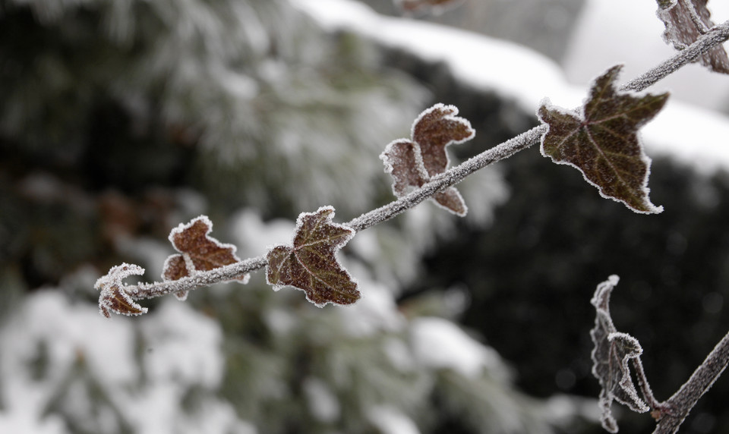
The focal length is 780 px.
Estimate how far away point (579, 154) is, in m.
0.222
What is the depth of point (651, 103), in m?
0.204
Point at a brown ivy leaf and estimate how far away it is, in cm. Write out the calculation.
Position in the image: (605, 140)
Opposite edges: (585, 102), (646, 212)
Apparent size = √((646 − 585)² + (212 − 102)²) = 126 px
Real size ≈ 3.5 cm
Depth = focal length × real size / apparent size = 780 × 3.5 / 126 = 21.7 cm
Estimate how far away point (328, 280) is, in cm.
23.1
